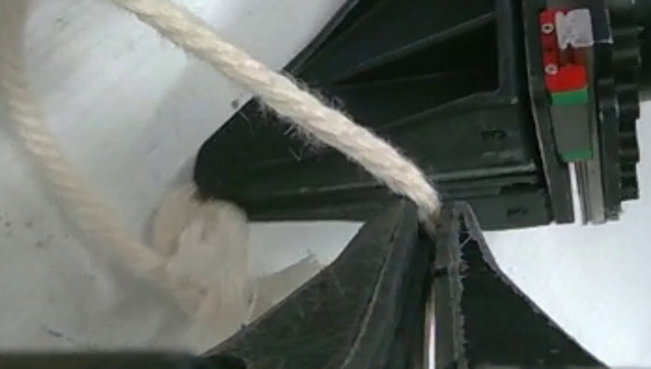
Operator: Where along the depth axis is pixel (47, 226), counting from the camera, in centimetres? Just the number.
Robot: 20.6
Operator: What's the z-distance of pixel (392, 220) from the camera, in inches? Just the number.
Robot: 5.0
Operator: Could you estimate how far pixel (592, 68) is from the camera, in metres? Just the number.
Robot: 0.147
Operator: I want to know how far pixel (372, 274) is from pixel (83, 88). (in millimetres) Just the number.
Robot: 136
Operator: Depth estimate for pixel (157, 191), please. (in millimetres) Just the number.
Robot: 221
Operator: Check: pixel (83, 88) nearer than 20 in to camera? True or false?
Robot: true
